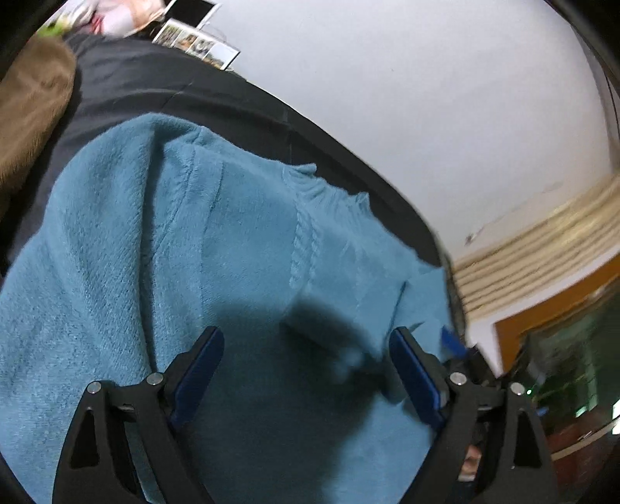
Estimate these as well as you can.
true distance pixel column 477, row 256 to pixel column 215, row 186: 141.3 cm.
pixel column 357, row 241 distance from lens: 25.9 cm.
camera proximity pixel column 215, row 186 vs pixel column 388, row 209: Pixel column 215, row 186.
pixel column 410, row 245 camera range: 43.8 cm.
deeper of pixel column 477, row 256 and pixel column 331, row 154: Pixel column 477, row 256.
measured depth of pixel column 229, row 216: 16.0 cm.
